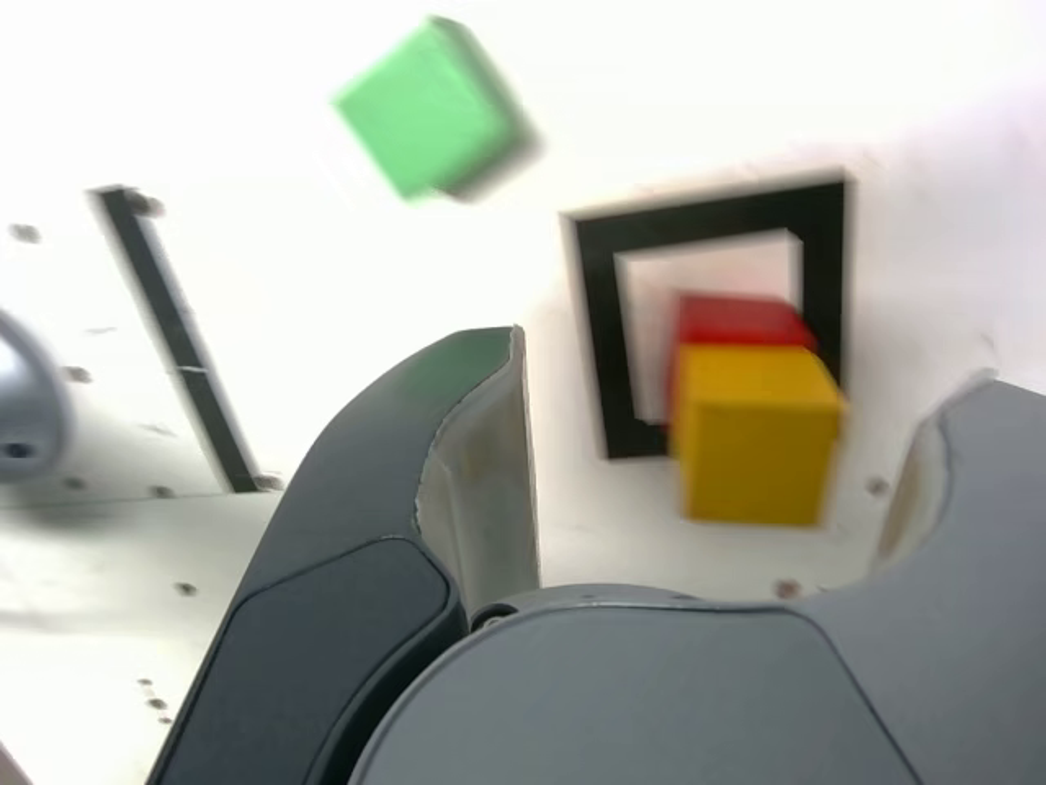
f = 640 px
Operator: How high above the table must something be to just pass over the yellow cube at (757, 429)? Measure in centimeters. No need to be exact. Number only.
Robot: 8
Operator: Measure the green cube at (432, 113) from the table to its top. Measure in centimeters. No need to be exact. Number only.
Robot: 4
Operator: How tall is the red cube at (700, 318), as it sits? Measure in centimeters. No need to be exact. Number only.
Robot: 3
